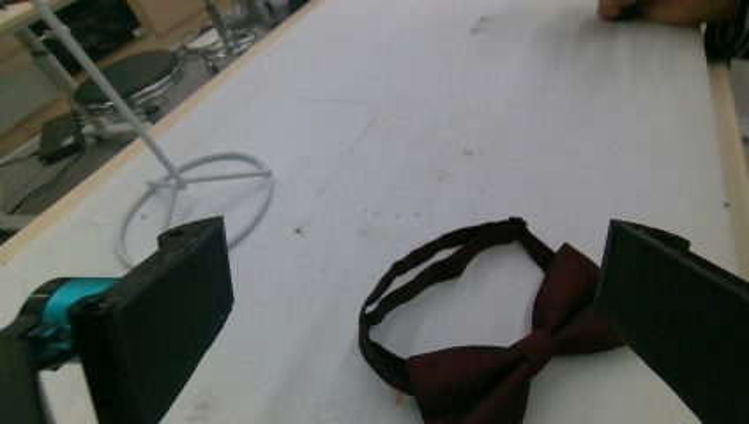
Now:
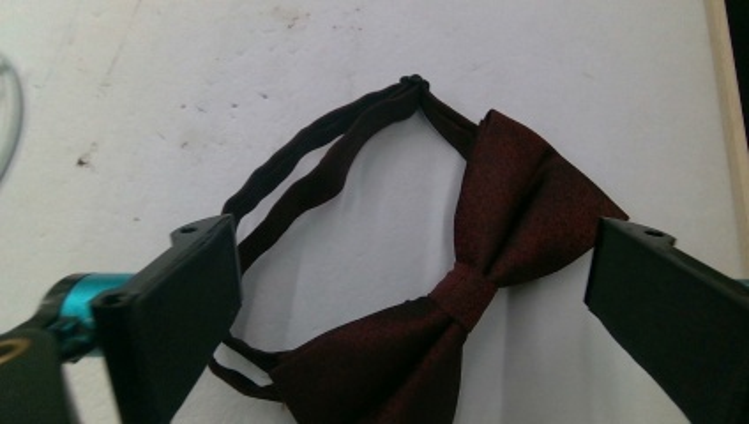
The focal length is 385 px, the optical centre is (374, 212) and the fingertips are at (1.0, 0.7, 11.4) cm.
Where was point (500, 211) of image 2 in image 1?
[565, 304]
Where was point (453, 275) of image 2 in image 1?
[528, 336]
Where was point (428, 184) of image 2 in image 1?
[518, 285]
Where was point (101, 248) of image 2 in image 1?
[299, 281]
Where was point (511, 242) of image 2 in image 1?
[571, 321]
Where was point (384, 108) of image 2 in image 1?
[495, 233]
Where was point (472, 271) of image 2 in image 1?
[542, 331]
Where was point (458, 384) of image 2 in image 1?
[525, 403]
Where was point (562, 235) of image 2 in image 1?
[607, 328]
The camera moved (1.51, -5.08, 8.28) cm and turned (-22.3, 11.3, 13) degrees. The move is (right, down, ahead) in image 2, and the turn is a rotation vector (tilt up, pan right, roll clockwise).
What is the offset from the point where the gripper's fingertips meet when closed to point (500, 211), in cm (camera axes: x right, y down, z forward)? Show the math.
In image 1: (565, 304)
Lens distortion: small
With the camera's turn undone = (565, 304) rotated by (22.3, -11.3, -13) degrees = (476, 118)
Parallax in y = 118 - 211 = -93 px
Pixels from centre = 118 - 212 = -94 px
Depth = (focal length · move down - pixels from centre · move ahead) / parallax = (385 · (-5.08) - (-94) · 8.28) / (-93) = (-1955.8 - (-778.32)) / (-93) = -1177.48 / (-93) = 12.7 cm
Right of the camera = (x - centre x) · depth / focal length = (500 - 374) · 12.7 / 385 = 4.2 cm
Down from the camera = (y - centre y) · depth / focal length = (211 - 212) · 12.7 / 385 = 0.0 cm
From the fingertips = (right, down, depth) - fingertips = (4.2, 0.0, 12.7) - (1.0, 0.7, 11.4) = (3.2, -0.7, 1.3) cm
Between the fingers? no
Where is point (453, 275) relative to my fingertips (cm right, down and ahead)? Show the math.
In image 1: (528, 336)
Lens distortion: small
With the camera's turn undone = (528, 336) rotated by (22.3, -11.3, -13) degrees = (447, 154)
Parallax in y = 154 - 275 = -121 px
Pixels from centre = 154 - 212 = -58 px
Depth = (focal length · move down - pixels from centre · move ahead) / parallax = (385 · (-5.08) - (-58) · 8.28) / (-121) = (-1955.8 - (-480.24)) / (-121) = -1475.56 / (-121) = 12.2 cm
Right of the camera = (x - centre x) · depth / focal length = (453 - 374) · 12.2 / 385 = 2.5 cm
Down from the camera = (y - centre y) · depth / focal length = (275 - 212) · 12.2 / 385 = 2.0 cm
From the fingertips = (right, down, depth) - fingertips = (2.5, 2.0, 12.2) - (1.0, 0.7, 11.4) = (1.5, 1.3, 0.8) cm
Between the fingers? maybe
